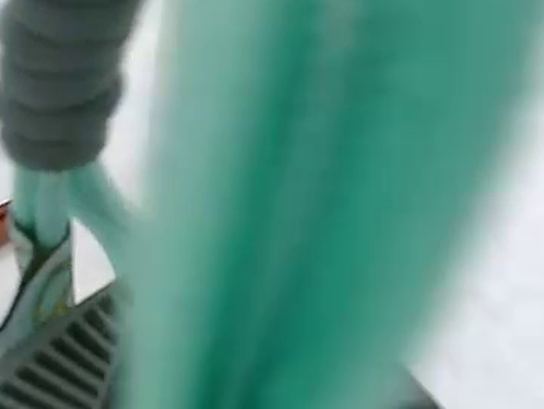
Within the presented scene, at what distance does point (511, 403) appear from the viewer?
9.43 inches

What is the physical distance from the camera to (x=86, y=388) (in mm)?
93

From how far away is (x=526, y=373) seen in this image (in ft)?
0.809

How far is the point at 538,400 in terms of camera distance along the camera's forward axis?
0.788 feet

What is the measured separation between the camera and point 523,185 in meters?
0.300

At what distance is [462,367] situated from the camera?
247mm

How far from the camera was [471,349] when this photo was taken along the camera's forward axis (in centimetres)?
25.2

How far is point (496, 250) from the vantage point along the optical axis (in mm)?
279

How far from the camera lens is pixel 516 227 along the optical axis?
0.287m
